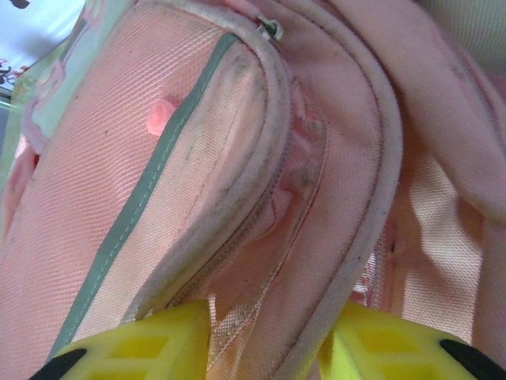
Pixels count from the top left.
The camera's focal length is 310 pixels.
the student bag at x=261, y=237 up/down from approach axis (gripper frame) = 0.020 metres up
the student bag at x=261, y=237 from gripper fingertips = 0.022 metres
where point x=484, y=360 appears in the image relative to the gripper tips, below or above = below
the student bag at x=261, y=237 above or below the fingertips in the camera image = above
